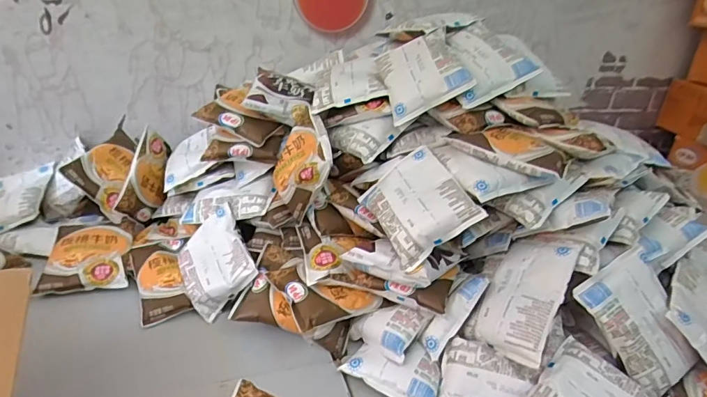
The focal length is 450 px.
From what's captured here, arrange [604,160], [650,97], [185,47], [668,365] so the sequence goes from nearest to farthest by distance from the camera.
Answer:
1. [668,365]
2. [604,160]
3. [185,47]
4. [650,97]

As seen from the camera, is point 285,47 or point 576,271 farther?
point 285,47

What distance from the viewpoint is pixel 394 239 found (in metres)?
0.446

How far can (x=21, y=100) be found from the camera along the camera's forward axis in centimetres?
63.7

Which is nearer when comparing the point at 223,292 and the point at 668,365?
the point at 668,365

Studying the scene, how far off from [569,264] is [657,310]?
0.298 ft

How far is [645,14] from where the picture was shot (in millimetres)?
877

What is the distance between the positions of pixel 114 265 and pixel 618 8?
970 mm

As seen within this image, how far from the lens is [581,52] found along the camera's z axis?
89.3cm

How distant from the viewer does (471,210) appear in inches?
16.75

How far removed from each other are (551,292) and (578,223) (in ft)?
0.245

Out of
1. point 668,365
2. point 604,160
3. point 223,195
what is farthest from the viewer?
point 223,195

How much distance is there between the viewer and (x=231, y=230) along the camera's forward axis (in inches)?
21.66

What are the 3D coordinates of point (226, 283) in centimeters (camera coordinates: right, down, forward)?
(-14.0, 9.4, 50.3)

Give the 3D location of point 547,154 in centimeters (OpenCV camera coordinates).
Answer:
(19.8, -4.4, 46.3)

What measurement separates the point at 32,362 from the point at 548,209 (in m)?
0.523

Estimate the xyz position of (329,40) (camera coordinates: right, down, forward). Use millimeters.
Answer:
(-39, -256, 733)

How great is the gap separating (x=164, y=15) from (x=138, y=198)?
26.4 centimetres

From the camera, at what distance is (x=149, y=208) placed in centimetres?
63.5

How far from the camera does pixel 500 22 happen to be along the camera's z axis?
81.5cm

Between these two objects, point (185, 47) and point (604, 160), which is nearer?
point (604, 160)

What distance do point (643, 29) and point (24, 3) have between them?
104.0 cm

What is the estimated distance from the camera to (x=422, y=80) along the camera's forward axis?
50.8 cm
